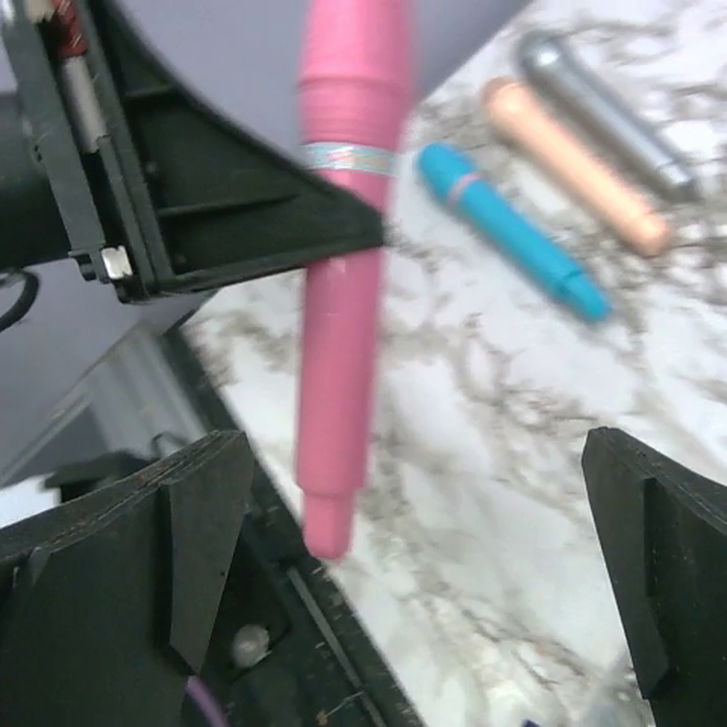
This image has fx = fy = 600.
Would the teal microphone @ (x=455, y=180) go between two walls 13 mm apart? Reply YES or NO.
NO
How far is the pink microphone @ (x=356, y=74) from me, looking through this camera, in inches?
Its depth is about 8.7 in.
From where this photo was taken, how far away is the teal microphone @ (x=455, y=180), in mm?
The depth is 516 mm.
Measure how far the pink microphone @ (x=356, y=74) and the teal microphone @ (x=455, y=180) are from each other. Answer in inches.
Somewhere around 11.9 in.
